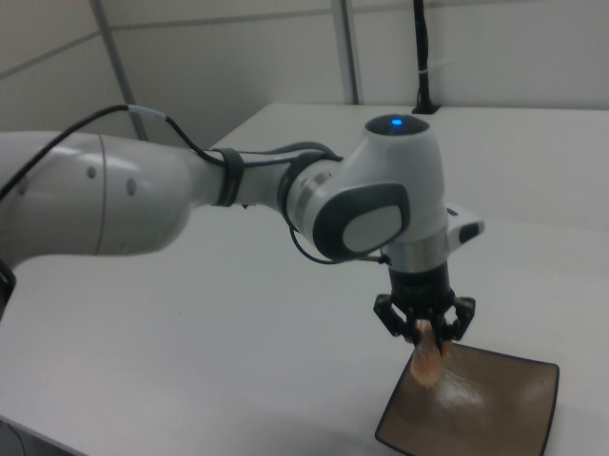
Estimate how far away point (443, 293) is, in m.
0.724
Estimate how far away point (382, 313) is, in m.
0.786
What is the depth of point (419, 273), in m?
0.703
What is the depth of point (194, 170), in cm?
57.2
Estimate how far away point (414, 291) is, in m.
0.712
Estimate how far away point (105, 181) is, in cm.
47.7
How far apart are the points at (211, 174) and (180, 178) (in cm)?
10.9
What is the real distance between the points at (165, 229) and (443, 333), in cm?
42.9
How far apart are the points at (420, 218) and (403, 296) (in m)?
0.124
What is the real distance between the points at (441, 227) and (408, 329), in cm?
18.3
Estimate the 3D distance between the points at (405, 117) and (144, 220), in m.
0.310
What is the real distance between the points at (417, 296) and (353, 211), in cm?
18.5
